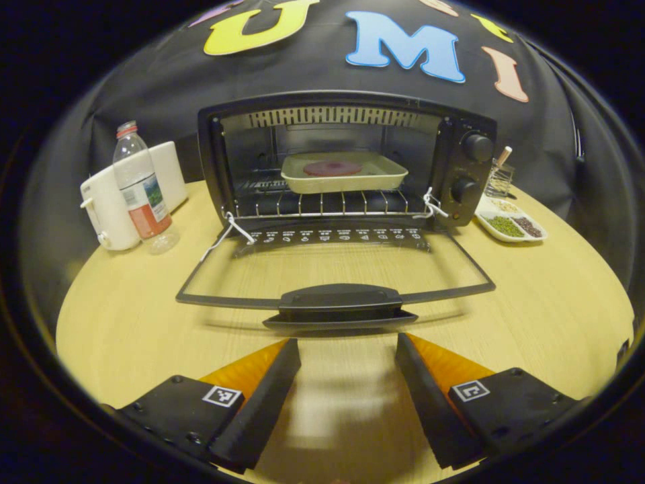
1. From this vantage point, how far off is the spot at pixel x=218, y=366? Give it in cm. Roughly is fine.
Approximately 14 centimetres.
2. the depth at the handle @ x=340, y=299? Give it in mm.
The handle @ x=340, y=299 sits about 151 millimetres away.
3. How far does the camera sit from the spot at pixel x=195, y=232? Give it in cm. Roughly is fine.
About 33 centimetres.
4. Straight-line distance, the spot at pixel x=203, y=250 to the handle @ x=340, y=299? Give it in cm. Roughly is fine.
Straight line: 24 centimetres.
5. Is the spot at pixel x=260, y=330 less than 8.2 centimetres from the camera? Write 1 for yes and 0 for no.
0
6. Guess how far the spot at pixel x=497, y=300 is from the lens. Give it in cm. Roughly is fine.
Depth: 18 centimetres.
